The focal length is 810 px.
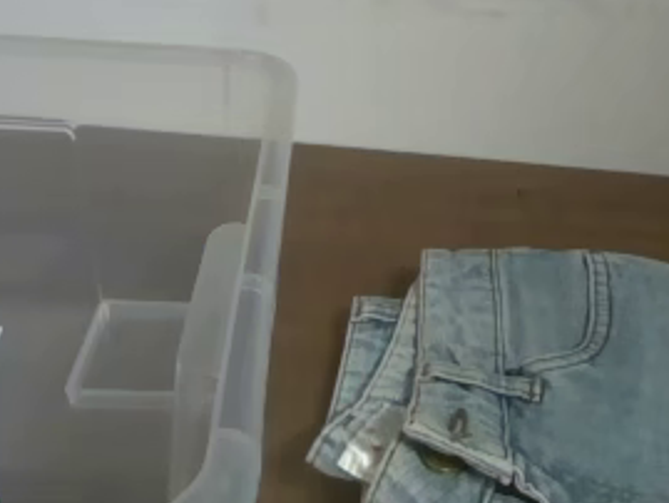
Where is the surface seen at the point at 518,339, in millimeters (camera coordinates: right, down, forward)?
(85, 40, 366)

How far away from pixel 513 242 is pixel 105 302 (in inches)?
9.98

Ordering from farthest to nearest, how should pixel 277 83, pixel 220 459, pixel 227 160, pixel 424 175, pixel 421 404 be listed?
1. pixel 424 175
2. pixel 227 160
3. pixel 277 83
4. pixel 421 404
5. pixel 220 459

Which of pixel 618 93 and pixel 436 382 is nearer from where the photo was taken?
pixel 436 382

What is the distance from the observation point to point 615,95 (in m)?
0.60

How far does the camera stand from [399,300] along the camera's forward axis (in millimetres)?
421

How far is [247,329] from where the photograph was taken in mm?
185

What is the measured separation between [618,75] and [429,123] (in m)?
0.15

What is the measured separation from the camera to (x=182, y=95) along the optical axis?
0.37 metres

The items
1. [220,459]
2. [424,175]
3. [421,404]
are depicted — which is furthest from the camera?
[424,175]

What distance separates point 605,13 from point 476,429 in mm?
393

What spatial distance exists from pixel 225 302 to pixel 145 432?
171mm

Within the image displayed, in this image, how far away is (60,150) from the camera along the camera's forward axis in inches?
14.84

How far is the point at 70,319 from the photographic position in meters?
0.41

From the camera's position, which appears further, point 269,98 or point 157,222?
point 157,222

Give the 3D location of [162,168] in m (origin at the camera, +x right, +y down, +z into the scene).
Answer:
(-0.079, -0.039, 0.383)

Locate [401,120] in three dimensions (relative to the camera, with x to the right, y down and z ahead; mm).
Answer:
(53, -102, 624)

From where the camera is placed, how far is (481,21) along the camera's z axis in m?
0.58

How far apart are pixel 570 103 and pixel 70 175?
1.267 ft

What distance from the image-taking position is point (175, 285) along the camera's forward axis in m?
0.41

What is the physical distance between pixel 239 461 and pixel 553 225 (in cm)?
42.8

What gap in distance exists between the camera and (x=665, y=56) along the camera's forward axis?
584 millimetres
